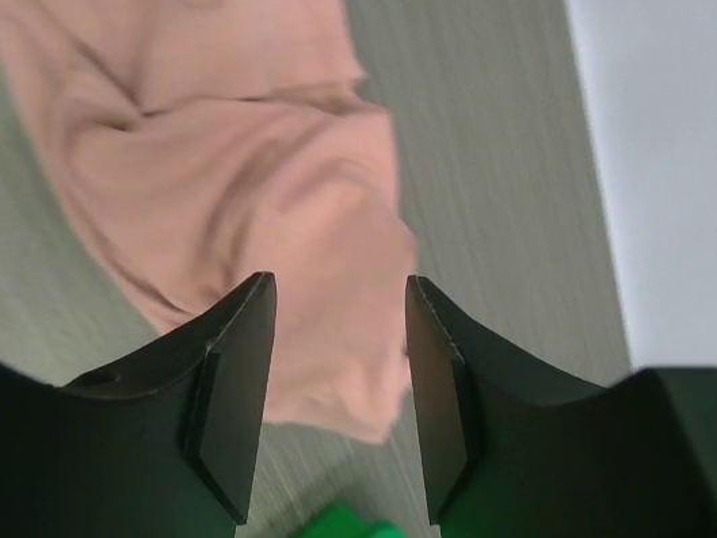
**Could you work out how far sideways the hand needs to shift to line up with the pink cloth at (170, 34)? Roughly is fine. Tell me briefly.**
My estimate is 95 millimetres to the left.

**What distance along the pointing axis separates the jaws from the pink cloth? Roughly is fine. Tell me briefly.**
Still 182 millimetres.

